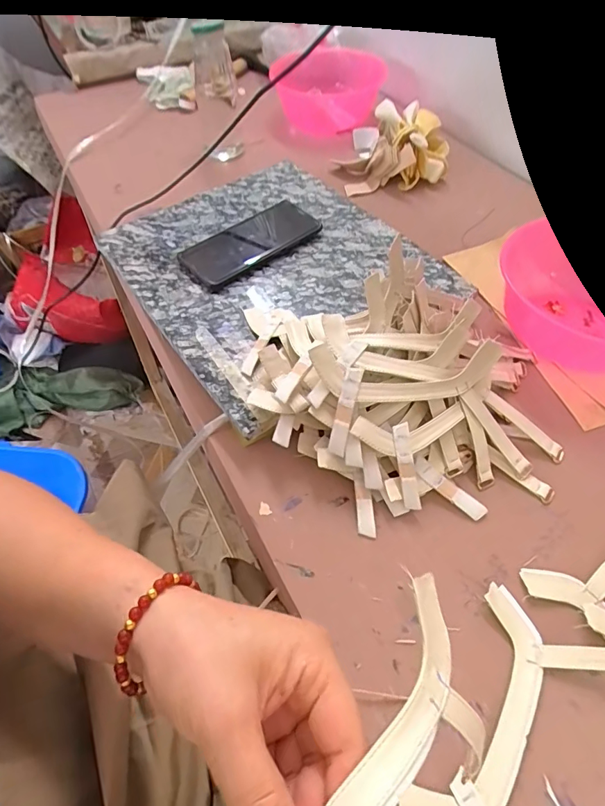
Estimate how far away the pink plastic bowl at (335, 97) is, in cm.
75.6
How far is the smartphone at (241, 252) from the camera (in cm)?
52.5
